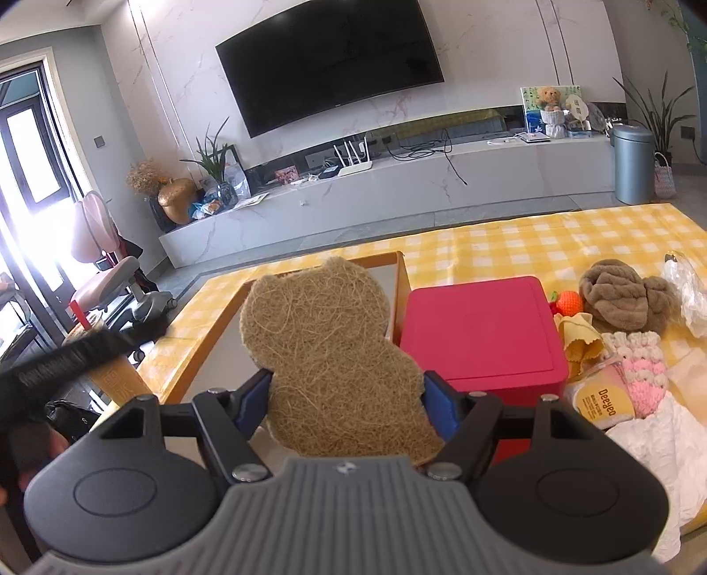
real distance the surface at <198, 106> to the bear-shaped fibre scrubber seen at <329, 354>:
2.2 m
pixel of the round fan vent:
Not in view
